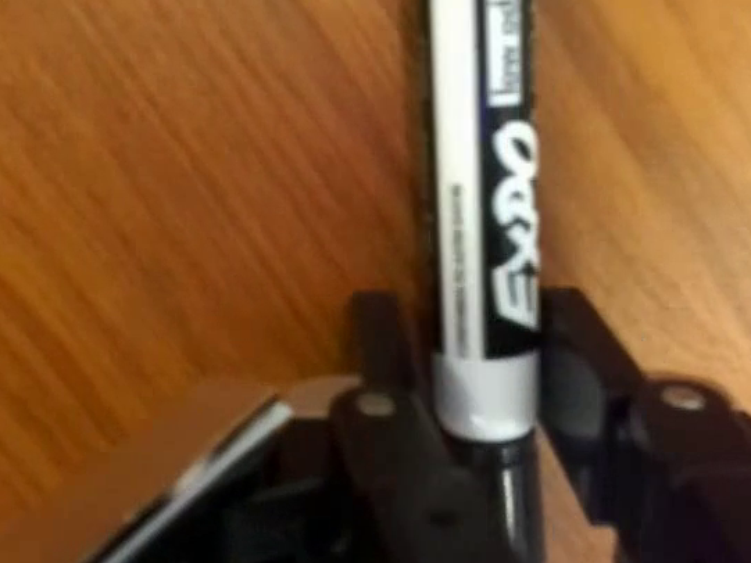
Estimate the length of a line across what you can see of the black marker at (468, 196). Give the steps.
Real size: about 1.6 cm
Endpoints: (430, 197), (536, 196)
Size in the image = sqrt((536 - 430)^2 + (197 - 196)^2) = 106 px
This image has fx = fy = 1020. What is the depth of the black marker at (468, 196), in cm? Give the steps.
Depth = focal length * real size / size in the image = 1020 * 1.6 / 106 = 15.4 cm
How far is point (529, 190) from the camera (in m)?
0.16
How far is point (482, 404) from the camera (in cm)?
16.3
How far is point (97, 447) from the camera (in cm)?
17.8
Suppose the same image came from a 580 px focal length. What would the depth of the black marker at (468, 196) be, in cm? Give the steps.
Depth = focal length * real size / size in the image = 580 * 1.6 / 106 = 8.8 cm
